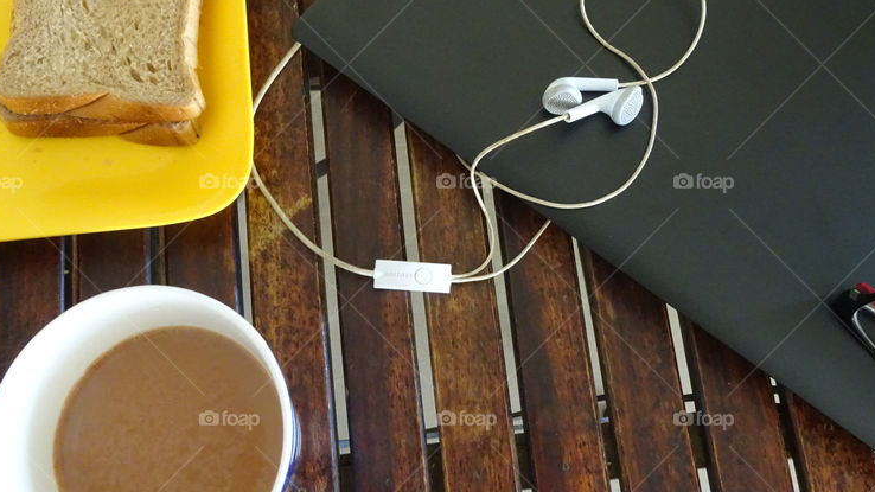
The sandwich of two toast slices — depth? In m, please. Reply in plain English.
0.419 m, roughly.
I'm trying to figure out if the spot at <147, 314> or the spot at <531, 250> is closer to the camera. Which? Reply in plain English.
The spot at <147, 314>, it seems.
Work out how far the earbud at <573, 91> is from the camera's viewpoint. In m, please. Reply in plain English.
Maybe 0.390 m.
Estimate the real-world distance between the earbud at <573, 91> and the sandwich of two toast slices at <107, 32>. In m, please. Reply in plain English.
roughly 0.199 m
What is the distance between the camera and the spot at <630, 36>? In m, please. Reply in plain English.
0.410 m or so.
